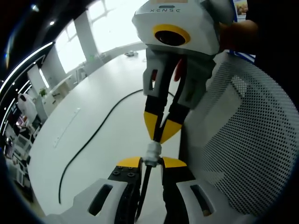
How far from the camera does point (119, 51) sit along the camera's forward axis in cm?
201.0

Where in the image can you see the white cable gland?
[152,151]

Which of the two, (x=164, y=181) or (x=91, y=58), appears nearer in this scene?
(x=164, y=181)

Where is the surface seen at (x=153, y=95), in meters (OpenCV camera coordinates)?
(0.004, -0.022, 0.121)

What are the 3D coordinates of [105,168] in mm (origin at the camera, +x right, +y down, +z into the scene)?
(-132, 160, 232)

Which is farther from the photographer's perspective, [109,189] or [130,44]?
[130,44]

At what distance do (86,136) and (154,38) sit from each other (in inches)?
15.97

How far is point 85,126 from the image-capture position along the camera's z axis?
1.232 ft

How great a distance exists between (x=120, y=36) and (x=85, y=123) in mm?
2322

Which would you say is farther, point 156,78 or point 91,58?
point 91,58

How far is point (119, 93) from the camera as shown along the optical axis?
50.8 cm

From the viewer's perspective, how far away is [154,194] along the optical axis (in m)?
0.168

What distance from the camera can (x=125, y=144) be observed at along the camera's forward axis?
0.926 ft

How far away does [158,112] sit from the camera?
0.125m

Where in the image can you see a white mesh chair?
(242, 140)

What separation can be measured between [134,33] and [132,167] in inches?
95.68

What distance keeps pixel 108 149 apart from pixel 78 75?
193.2 centimetres

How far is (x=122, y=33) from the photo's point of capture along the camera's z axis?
166.5 centimetres

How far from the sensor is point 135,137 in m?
0.295
